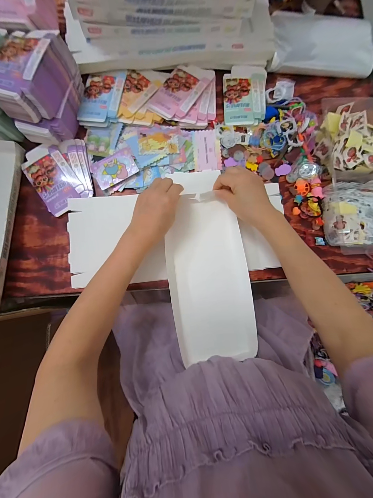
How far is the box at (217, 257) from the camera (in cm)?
38.6
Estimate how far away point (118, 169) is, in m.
0.403
